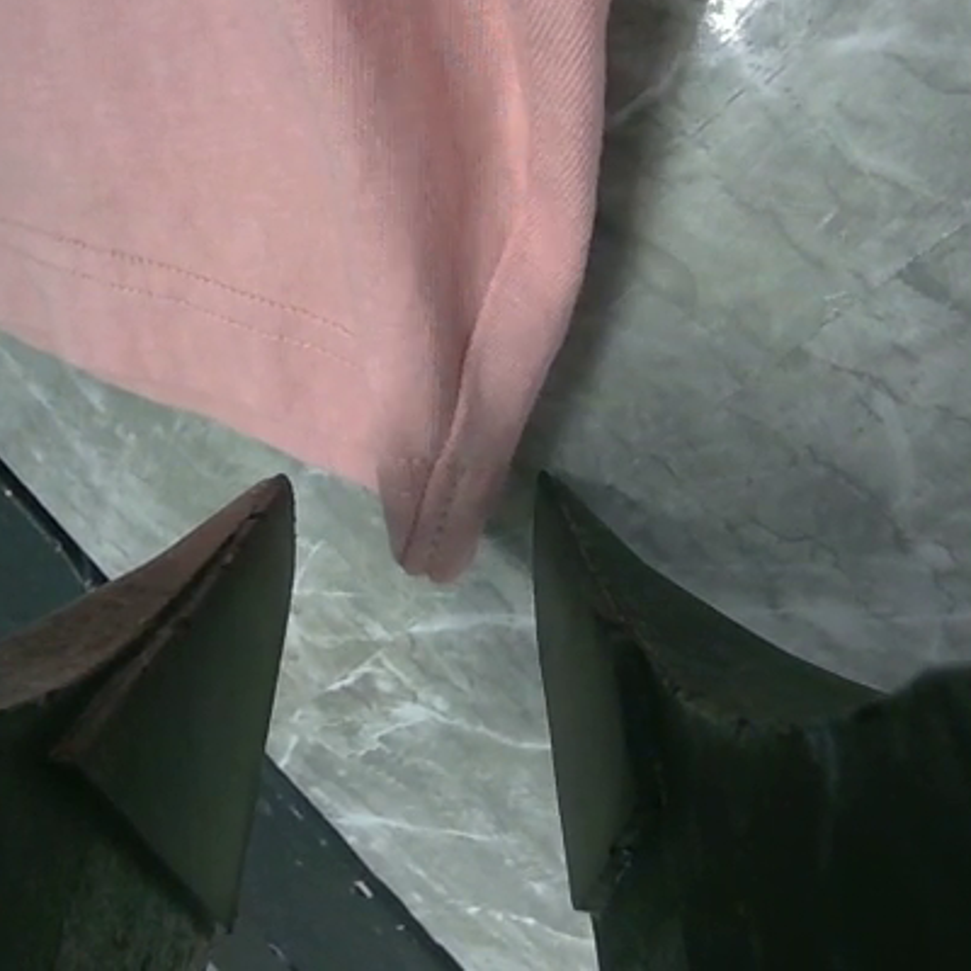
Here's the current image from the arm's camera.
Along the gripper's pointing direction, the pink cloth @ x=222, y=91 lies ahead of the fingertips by 4.6 centimeters.
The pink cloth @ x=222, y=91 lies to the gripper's left.
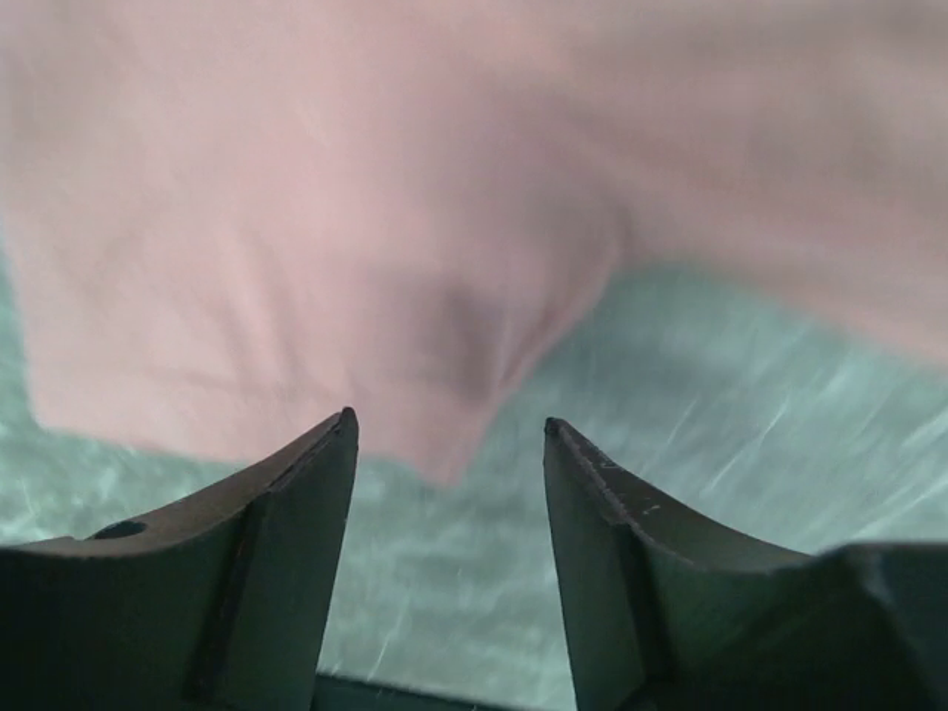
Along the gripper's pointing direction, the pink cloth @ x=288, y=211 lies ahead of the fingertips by 6.7 centimeters.
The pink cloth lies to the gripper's left.
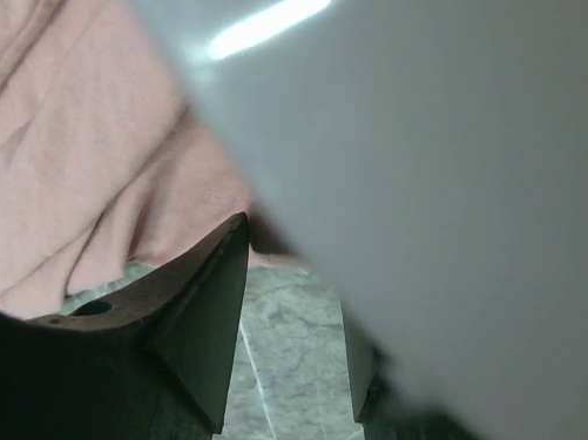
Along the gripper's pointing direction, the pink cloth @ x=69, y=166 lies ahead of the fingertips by 2.5 centimeters.
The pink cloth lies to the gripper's left.
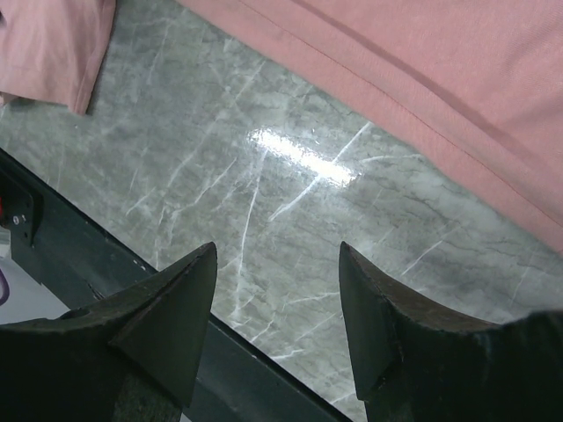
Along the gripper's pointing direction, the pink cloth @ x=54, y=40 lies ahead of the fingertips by 23.3 centimeters.
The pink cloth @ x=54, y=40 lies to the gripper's left.
